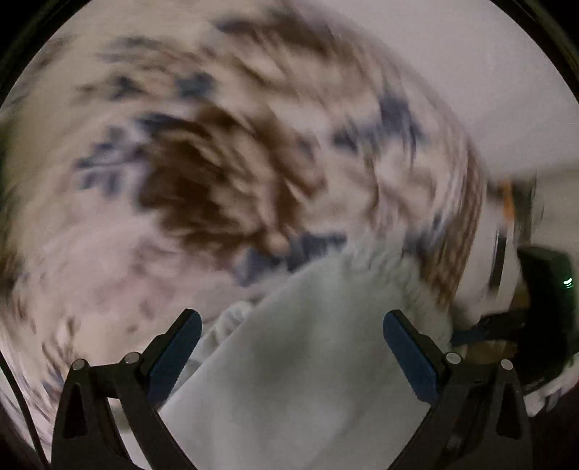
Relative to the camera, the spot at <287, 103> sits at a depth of 16 centimeters.
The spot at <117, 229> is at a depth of 14 centimeters.
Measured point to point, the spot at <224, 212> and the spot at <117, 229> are 9 centimeters apart.
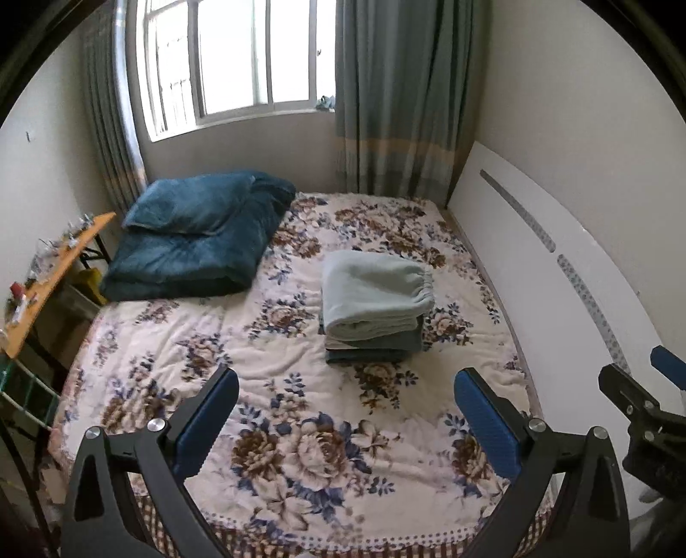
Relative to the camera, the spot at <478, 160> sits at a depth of 116 centimeters.
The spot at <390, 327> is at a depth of 65 centimeters.
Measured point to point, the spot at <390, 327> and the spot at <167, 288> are 85 centimeters apart.
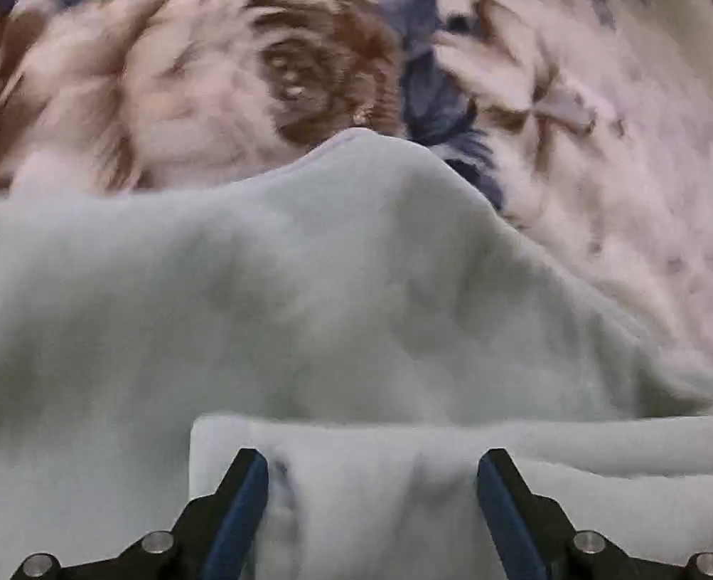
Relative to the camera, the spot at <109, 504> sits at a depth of 11 centimeters.
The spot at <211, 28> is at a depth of 16 centimeters.
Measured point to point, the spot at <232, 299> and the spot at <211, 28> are 12 centimeters apart.
